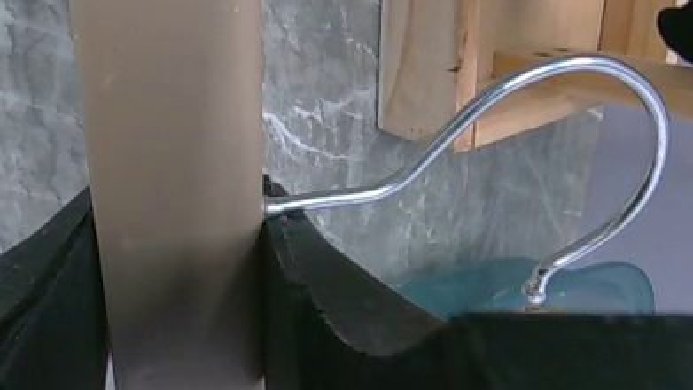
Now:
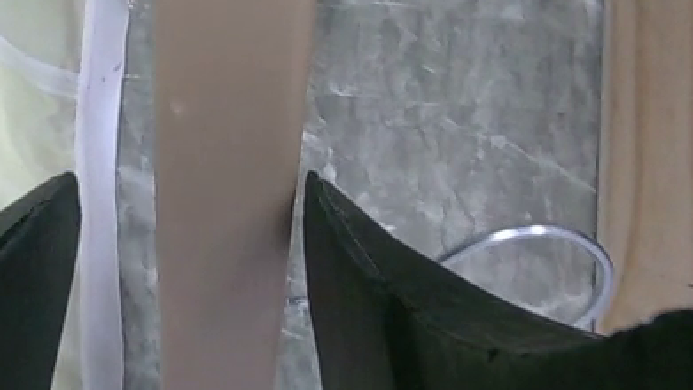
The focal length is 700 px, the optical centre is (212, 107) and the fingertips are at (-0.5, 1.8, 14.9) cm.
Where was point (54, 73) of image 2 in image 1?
out of view
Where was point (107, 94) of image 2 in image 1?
out of view
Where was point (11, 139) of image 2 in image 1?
out of view
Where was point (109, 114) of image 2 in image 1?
out of view
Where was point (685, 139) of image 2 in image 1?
out of view
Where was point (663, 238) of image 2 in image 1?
[430, 35]
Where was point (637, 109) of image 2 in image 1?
out of view
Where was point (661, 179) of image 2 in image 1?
out of view
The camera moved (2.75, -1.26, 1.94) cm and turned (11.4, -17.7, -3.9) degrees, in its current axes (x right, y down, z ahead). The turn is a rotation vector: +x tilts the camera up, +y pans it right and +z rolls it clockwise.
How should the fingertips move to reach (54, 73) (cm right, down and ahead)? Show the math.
Same point in image 1: out of view, so can't triangulate
Estimated depth ≈ 22.5 cm
Right of the camera = (x - centre x) * depth / focal length = (54 - 212) * 22.5 / 700 = -5.1 cm
Down from the camera = (y - centre y) * depth / focal length = (73 - 107) * 22.5 / 700 = -1.1 cm
From the fingertips = (right, down, depth) - fingertips = (-5.1, -1.1, 22.5) - (-0.5, 1.8, 14.9) = (-4.6, -2.9, 7.6) cm
Between the fingers? no
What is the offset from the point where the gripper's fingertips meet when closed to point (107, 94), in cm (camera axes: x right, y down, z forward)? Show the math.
Same point in image 1: out of view, so can't triangulate
Estimated depth ≈ 23.7 cm
Right of the camera = (x - centre x) * depth / focal length = (107 - 212) * 23.7 / 700 = -3.6 cm
Down from the camera = (y - centre y) * depth / focal length = (94 - 107) * 23.7 / 700 = -0.4 cm
From the fingertips = (right, down, depth) - fingertips = (-3.6, -0.4, 23.7) - (-0.5, 1.8, 14.9) = (-3.1, -2.2, 8.8) cm
Between the fingers? no
